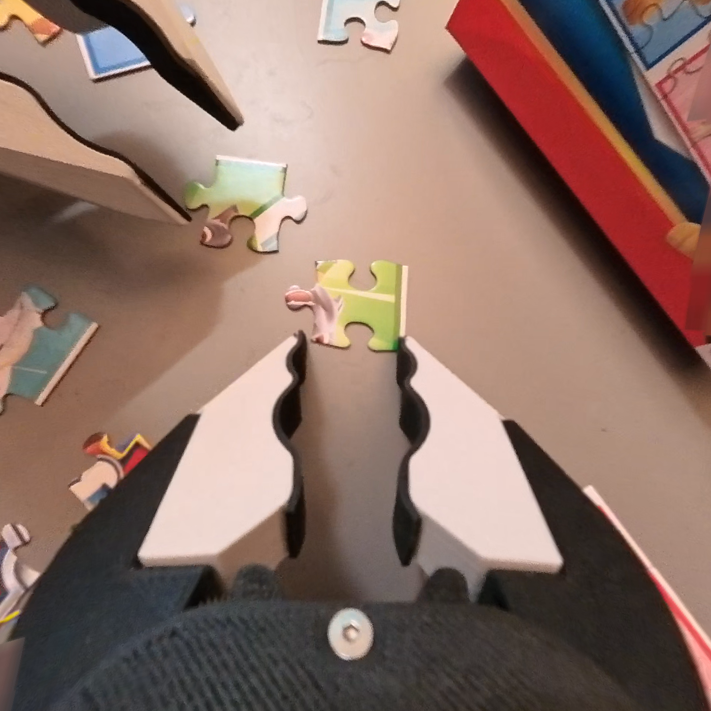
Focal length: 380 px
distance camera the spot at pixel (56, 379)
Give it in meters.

0.149

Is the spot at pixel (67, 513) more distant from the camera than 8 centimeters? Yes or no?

Yes

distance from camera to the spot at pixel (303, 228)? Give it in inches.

6.4

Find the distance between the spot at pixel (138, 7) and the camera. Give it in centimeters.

10.5

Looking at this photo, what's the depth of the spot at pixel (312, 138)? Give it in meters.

0.169

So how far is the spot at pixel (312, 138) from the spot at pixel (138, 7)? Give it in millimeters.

75

